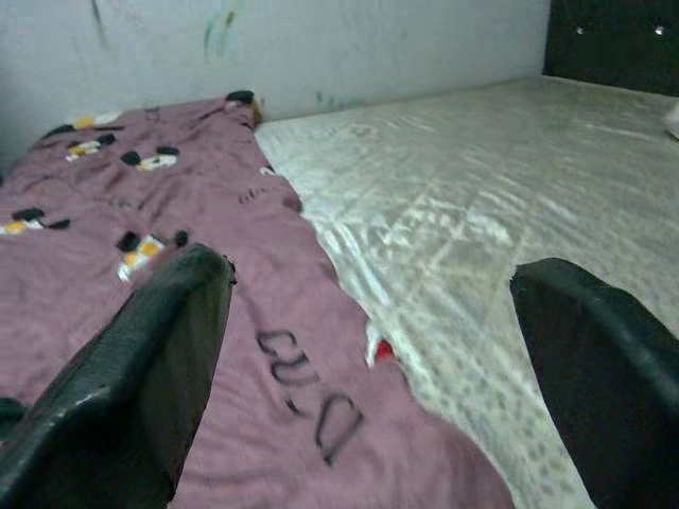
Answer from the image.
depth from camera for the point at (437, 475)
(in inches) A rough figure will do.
10 inches
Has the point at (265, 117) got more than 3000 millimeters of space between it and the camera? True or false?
false
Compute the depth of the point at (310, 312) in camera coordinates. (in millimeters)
469 millimeters
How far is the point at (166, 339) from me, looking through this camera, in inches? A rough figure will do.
3 inches
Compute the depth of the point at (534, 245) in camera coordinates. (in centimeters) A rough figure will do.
60 centimeters
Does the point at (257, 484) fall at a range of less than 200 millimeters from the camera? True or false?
false
